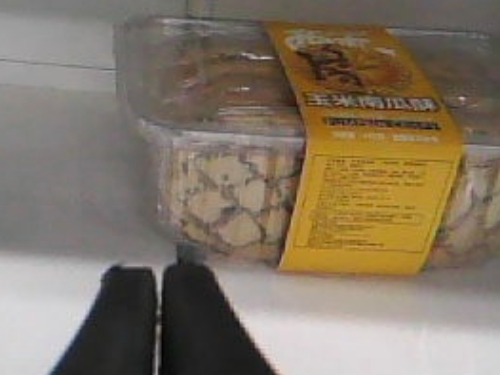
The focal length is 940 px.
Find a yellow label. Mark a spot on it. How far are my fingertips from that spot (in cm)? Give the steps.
Where the fingertips would meet: pixel (154, 332), depth: about 12.0 cm
Yellow label: pixel (383, 139), depth: about 41.8 cm
Ahead = object depth - fingertip depth = 41.8 - 12.0 = 29.8 cm
Right of the fingertips: about 10.2 cm
Down from the fingertips: about -1.1 cm
Total distance = sqrt(ahead^2 + right^2 + down^2) = sqrt(29.8^2 + 10.2^2 + (-1.1)^2) = 31.5 cm
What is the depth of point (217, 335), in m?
0.096
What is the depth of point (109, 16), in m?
0.629
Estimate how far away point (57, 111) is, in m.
0.618
